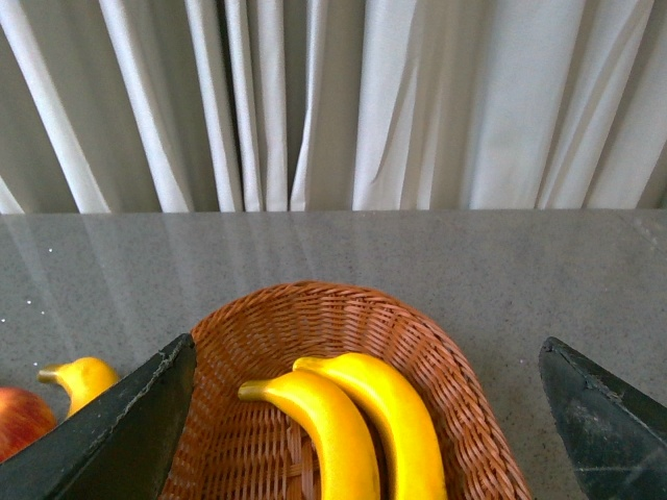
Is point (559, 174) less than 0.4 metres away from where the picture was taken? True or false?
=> false
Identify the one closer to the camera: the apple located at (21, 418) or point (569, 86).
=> the apple located at (21, 418)
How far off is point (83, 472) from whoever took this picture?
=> 0.061 metres
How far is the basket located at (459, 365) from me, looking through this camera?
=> 0.313 metres
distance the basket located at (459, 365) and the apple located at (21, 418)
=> 0.314 metres
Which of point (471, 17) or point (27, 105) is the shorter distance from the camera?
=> point (471, 17)
